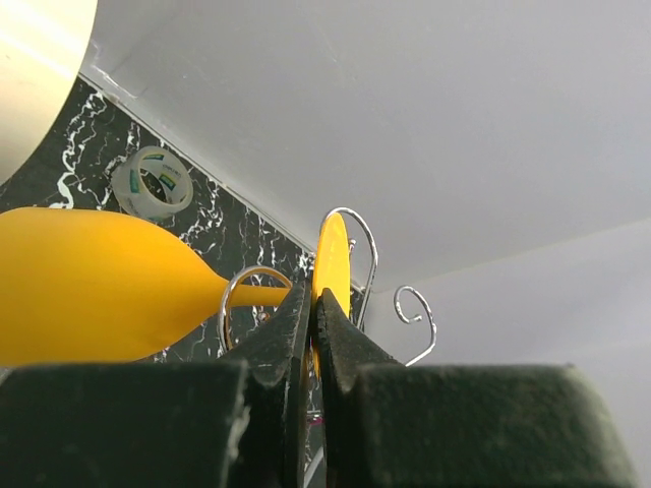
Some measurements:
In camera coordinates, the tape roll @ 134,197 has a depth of 50.8 cm.
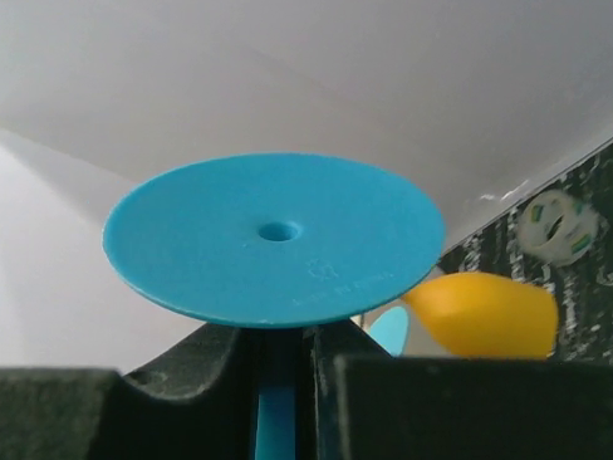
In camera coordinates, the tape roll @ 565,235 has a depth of 63.4 cm.
